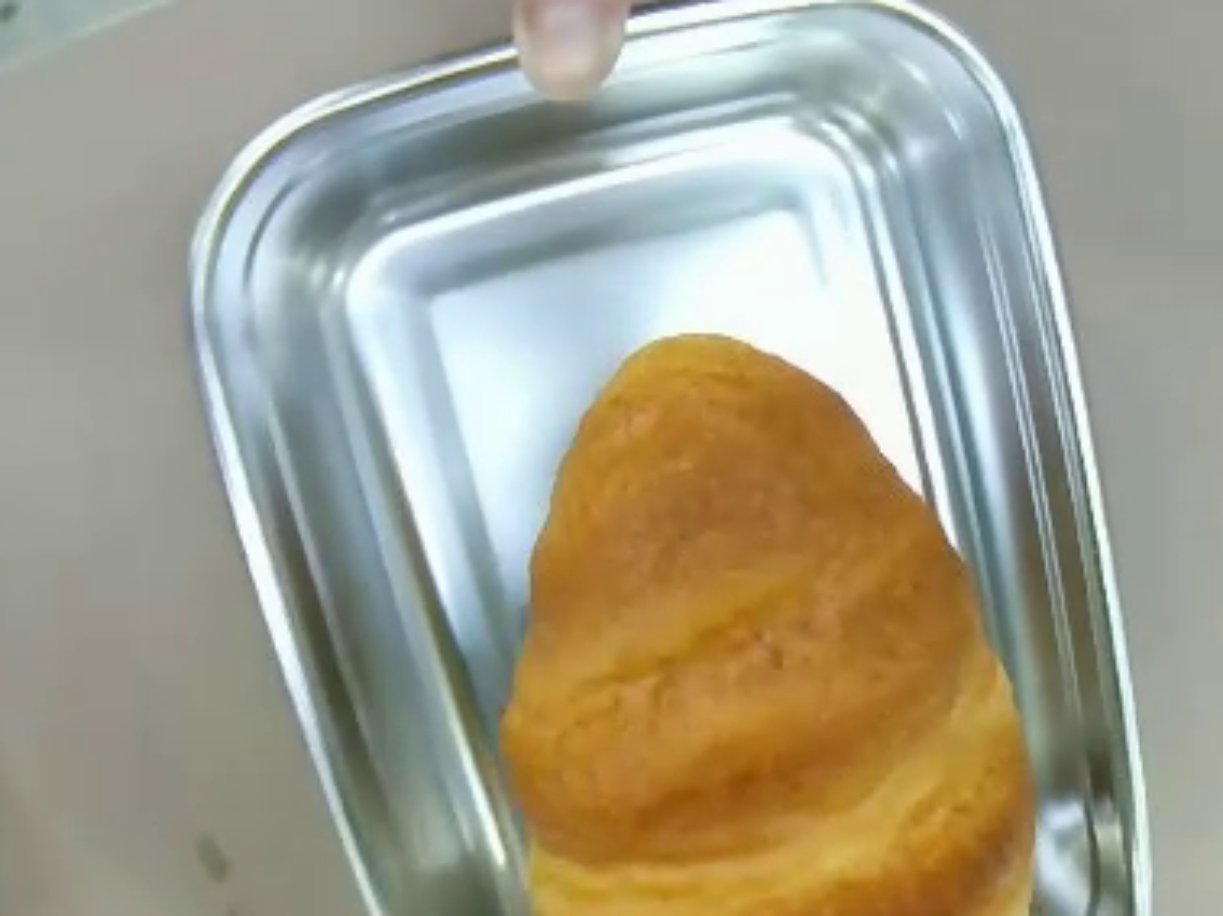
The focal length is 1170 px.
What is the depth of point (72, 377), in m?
0.21
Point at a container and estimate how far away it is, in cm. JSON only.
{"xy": [435, 257], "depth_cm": 20.6}
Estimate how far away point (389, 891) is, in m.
0.18
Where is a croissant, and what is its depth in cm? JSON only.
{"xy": [765, 752], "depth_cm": 9.9}
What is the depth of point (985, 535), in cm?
22.0
